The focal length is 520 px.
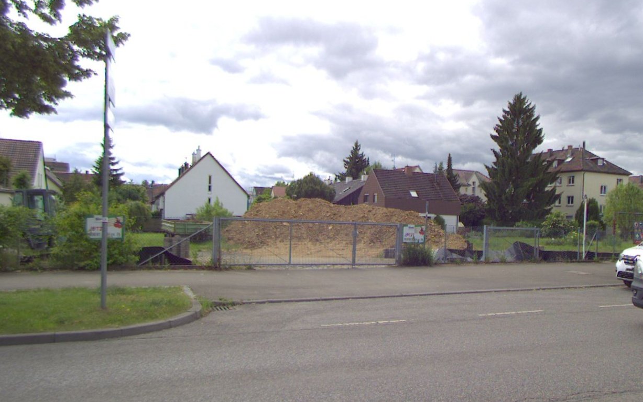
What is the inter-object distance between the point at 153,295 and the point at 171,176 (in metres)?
58.3

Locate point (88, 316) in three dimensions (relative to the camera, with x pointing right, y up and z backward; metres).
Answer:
(-3.22, -1.56, -7.40)

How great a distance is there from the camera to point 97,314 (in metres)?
7.51

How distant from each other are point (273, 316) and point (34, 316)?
10.8 feet

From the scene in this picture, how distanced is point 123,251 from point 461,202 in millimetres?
70330

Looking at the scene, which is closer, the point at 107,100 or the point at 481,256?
the point at 107,100

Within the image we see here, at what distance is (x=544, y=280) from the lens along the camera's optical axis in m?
13.1

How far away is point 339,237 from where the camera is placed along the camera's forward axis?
93.4ft

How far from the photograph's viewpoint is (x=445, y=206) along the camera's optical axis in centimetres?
6663

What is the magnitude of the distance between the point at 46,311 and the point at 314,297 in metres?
4.61

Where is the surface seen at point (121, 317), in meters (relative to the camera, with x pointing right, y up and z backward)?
(-2.81, -1.59, -7.48)

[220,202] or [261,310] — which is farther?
[220,202]

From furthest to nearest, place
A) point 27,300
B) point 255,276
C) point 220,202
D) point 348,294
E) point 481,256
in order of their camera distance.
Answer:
point 220,202, point 481,256, point 255,276, point 348,294, point 27,300

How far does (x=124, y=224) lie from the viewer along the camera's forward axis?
45.4 ft

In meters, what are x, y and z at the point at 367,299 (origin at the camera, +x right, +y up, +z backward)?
(0.91, -1.88, -10.10)

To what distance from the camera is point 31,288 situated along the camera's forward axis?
32.0 feet

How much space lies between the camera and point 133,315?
764 centimetres

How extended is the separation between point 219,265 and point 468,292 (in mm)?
6686

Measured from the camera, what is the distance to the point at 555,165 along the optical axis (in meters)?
72.3

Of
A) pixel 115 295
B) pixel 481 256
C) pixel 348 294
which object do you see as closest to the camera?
pixel 115 295

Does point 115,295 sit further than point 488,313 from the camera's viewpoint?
Yes

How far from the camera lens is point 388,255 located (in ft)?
64.6

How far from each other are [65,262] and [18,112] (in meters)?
4.44
